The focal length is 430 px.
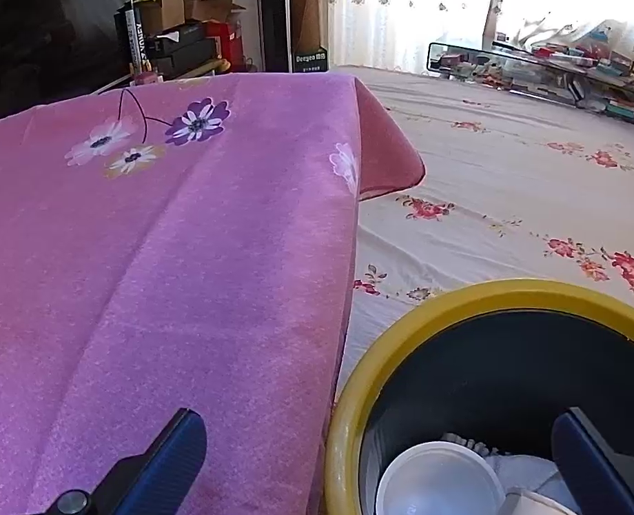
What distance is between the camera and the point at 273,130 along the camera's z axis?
29.7 cm

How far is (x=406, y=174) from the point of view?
16.88 inches

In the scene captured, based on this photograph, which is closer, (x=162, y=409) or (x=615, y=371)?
(x=162, y=409)

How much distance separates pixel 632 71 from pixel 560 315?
8.077 feet

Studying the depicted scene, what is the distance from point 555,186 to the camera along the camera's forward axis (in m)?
1.201

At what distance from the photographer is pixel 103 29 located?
3189mm

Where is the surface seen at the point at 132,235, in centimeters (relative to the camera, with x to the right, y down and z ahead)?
(-10.7, -1.4, 22.8)

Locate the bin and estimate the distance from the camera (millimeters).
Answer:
[535, 300], 231 millimeters

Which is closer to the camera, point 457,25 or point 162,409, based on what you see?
point 162,409

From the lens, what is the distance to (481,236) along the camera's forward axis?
3.303ft

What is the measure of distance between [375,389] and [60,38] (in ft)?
14.448

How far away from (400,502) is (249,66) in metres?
2.381

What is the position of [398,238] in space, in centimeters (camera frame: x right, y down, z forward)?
(19.7, -4.8, 101.7)

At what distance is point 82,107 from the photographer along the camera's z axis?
1.233 ft

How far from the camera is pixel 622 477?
0.061 metres

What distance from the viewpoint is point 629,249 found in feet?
3.129

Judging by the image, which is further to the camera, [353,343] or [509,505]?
[353,343]

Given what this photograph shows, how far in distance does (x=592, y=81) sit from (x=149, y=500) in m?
2.467
